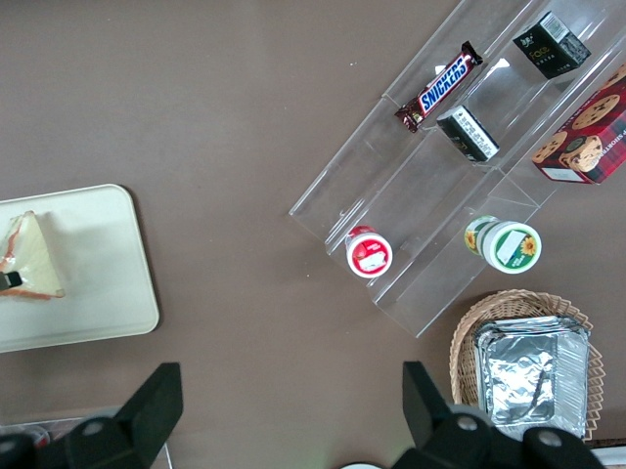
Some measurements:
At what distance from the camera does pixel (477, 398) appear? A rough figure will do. 63cm.
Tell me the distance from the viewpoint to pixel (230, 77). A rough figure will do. 58cm.
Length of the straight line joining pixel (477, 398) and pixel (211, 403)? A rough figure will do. 45cm.
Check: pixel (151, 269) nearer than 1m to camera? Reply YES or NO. YES.
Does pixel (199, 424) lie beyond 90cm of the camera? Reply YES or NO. NO.
